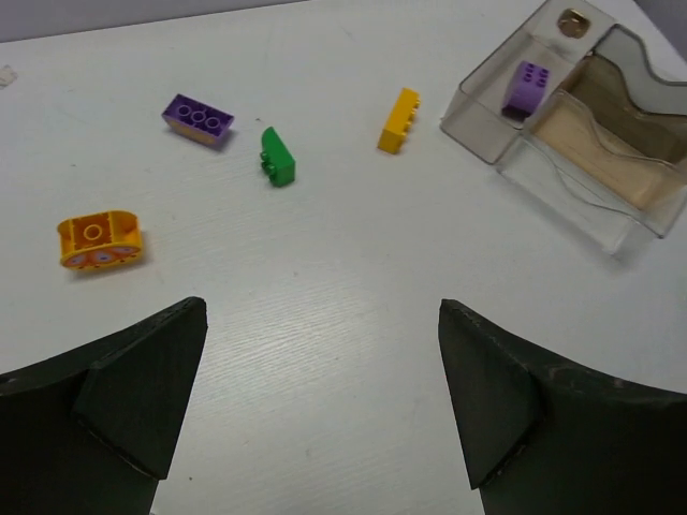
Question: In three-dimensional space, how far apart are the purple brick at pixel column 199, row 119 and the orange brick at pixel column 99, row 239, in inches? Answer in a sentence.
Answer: The estimated distance from the orange brick at pixel column 99, row 239 to the purple brick at pixel column 199, row 119 is 6 inches.

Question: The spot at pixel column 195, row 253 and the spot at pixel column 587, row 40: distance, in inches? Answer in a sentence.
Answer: From the spot at pixel column 195, row 253 to the spot at pixel column 587, row 40 it is 21 inches.

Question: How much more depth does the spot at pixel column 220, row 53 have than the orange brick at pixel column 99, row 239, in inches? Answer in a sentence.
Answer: The camera's distance to the spot at pixel column 220, row 53 is greater than its distance to the orange brick at pixel column 99, row 239 by 6 inches.

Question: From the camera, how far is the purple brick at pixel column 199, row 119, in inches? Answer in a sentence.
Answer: From where the picture was taken, the purple brick at pixel column 199, row 119 is about 17 inches away.

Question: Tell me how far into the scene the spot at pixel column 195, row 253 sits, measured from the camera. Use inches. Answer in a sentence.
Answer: The depth of the spot at pixel column 195, row 253 is 15 inches.

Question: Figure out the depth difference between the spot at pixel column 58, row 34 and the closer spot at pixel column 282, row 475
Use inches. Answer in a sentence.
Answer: How much farther the spot at pixel column 58, row 34 is than the spot at pixel column 282, row 475 from the camera: 5 inches.

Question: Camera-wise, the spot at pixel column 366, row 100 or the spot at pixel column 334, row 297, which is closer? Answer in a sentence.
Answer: Looking at the spot at pixel column 366, row 100 and the spot at pixel column 334, row 297, what sits nearer the lens is the spot at pixel column 334, row 297.

